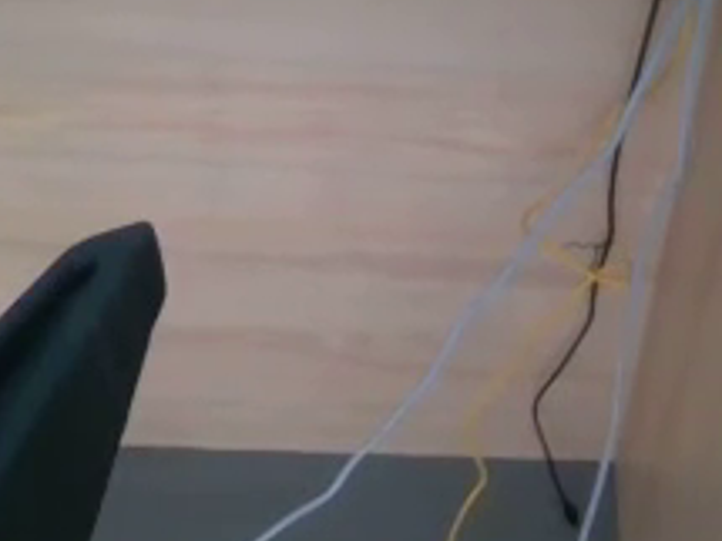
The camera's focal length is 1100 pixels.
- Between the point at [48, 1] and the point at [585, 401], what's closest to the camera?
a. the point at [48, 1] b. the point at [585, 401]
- a.
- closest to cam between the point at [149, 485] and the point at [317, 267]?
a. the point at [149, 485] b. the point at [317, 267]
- b.
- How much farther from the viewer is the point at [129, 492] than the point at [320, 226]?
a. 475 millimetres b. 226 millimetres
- b.
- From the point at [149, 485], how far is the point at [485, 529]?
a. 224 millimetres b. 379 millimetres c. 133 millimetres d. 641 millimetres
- b.
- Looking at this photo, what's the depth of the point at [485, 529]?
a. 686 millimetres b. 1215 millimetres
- b.
